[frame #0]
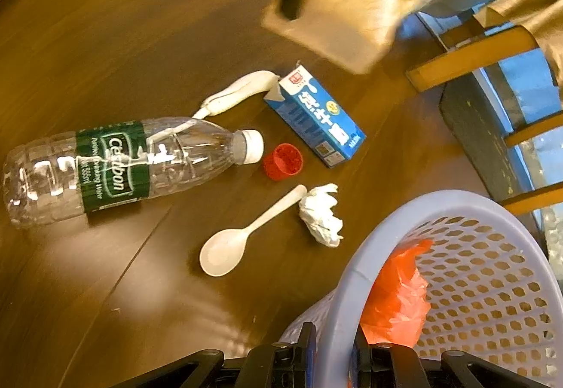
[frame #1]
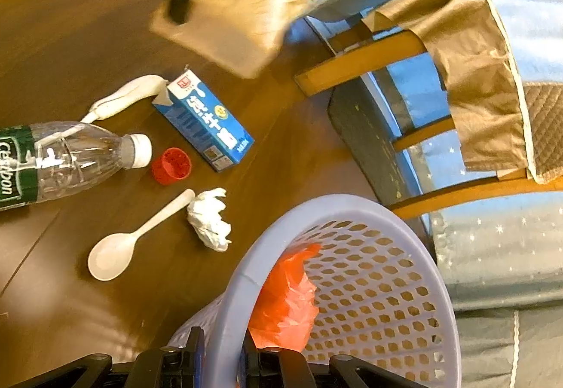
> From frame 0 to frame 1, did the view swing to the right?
yes
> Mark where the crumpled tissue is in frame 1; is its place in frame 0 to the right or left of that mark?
right
